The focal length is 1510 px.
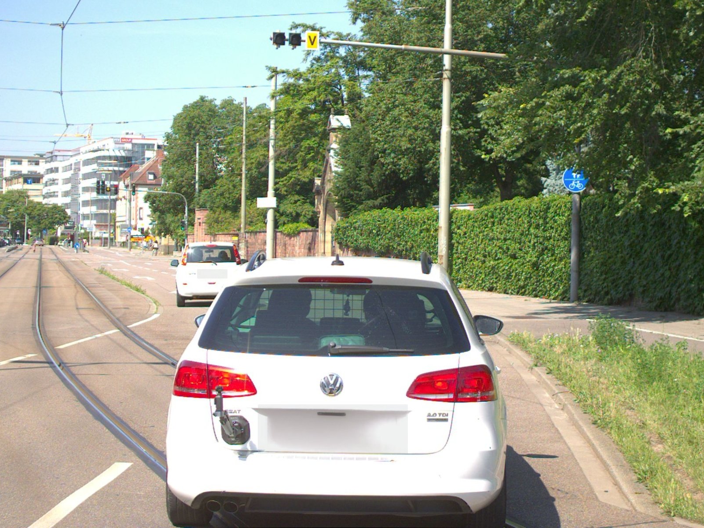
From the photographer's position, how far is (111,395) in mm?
15489

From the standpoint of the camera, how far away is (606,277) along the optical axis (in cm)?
3407

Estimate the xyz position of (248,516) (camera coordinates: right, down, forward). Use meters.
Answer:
(-0.45, 1.09, 6.52)

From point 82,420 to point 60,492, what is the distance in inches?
148

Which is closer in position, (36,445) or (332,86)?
(36,445)

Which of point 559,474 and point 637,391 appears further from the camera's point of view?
point 637,391

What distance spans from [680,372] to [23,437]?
6.72 m

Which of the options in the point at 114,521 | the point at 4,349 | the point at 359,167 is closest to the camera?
the point at 114,521

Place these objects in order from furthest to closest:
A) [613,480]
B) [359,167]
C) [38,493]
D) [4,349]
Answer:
[359,167]
[4,349]
[613,480]
[38,493]

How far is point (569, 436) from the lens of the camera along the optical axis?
12.5m

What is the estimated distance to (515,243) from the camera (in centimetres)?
4080

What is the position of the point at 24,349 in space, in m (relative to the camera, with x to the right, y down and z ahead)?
(-4.64, 1.21, 21.34)

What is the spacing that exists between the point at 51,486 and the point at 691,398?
663 centimetres

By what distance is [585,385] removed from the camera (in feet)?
51.1

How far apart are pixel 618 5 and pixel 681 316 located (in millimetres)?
7256

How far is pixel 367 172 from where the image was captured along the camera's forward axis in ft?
193

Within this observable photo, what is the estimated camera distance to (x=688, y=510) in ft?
28.7

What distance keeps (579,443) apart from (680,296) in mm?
18426

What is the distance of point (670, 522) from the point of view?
8.59m

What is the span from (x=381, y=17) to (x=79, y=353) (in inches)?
1878

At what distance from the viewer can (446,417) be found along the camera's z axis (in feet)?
22.1

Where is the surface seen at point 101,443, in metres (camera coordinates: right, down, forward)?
(-1.94, 1.38, 11.65)

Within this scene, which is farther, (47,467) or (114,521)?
(47,467)
